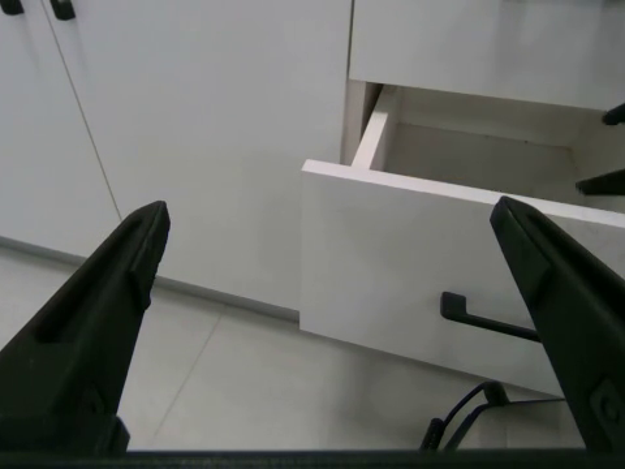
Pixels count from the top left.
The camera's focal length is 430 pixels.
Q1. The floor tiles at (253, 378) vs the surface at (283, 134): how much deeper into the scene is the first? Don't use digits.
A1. nine inches

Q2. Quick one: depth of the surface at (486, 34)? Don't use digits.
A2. sixteen inches

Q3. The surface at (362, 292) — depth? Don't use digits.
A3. sixteen inches

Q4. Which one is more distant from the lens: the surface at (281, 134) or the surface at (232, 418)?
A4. the surface at (232, 418)

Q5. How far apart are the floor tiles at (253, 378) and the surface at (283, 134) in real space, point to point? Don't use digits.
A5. eighteen inches

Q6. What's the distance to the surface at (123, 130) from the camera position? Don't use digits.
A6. twenty-four inches

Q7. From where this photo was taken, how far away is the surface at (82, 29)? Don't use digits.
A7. twenty-one inches

